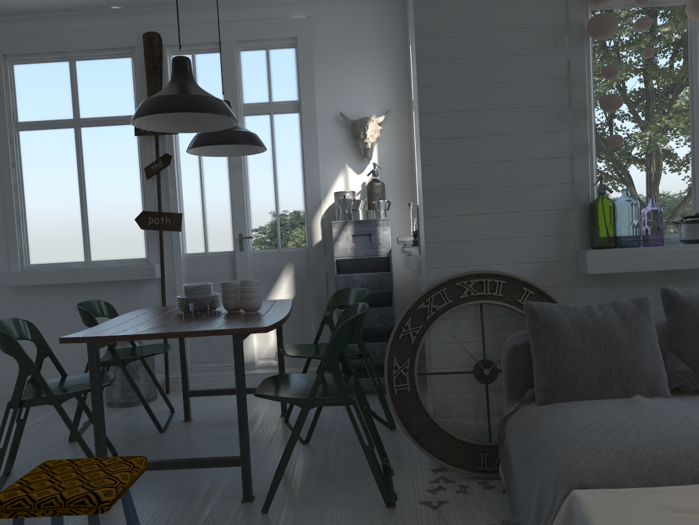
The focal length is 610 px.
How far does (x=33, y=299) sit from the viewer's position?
5957 mm

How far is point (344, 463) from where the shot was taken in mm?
3678

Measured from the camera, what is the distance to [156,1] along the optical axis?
5648 mm

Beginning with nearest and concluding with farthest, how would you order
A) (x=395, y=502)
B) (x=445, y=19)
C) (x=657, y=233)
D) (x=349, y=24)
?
(x=395, y=502), (x=445, y=19), (x=349, y=24), (x=657, y=233)

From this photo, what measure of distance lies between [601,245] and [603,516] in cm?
656

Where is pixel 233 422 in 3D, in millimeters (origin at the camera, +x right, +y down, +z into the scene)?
(-894, 1147, 4677)

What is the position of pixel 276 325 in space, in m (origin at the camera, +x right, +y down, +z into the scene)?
(-0.40, 0.29, 3.34)

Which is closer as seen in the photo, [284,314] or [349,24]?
[284,314]

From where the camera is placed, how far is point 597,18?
329cm

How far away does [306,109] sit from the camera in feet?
19.0

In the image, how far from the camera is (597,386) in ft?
9.29

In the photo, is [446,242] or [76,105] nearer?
[446,242]

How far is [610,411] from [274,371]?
12.2 ft

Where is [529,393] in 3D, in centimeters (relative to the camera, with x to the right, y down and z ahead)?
(89, 59, 298)

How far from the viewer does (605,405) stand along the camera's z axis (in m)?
2.71

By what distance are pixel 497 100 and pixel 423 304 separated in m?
1.24

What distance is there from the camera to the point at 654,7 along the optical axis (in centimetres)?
348

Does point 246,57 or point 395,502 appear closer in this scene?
point 395,502

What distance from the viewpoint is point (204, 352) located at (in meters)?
6.00

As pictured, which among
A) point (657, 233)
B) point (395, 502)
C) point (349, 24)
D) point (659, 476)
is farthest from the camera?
point (657, 233)

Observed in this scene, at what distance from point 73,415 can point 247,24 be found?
387 cm

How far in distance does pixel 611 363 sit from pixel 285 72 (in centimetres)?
425

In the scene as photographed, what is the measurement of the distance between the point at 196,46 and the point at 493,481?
186 inches
